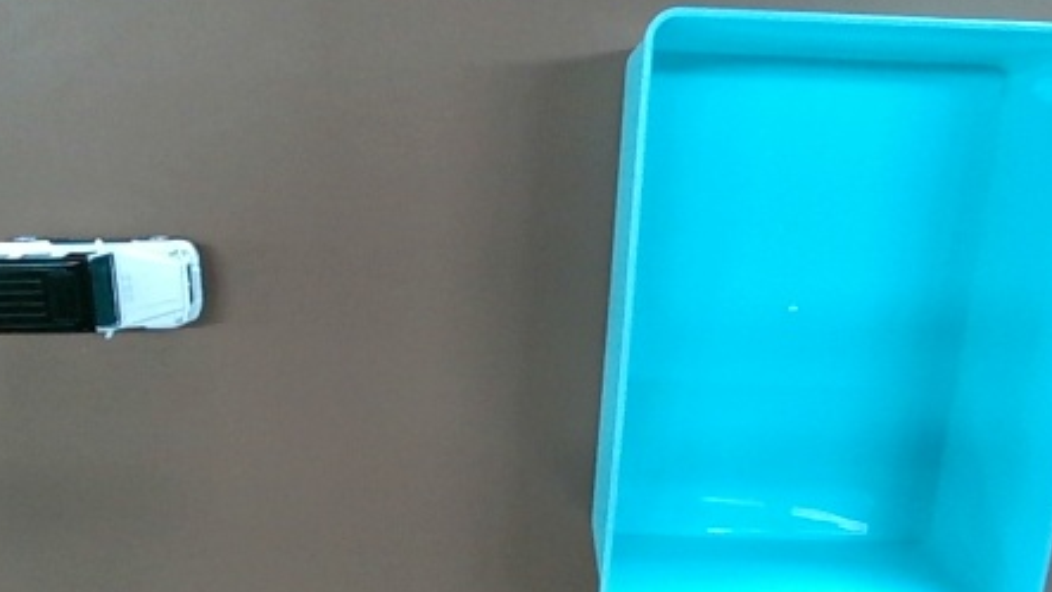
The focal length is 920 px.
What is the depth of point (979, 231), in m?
0.545
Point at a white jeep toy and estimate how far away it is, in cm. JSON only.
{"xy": [24, 284], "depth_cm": 49.0}
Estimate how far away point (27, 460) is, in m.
0.577
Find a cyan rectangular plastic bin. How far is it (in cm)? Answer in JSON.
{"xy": [870, 212], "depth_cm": 54.2}
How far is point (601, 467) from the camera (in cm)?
54.6
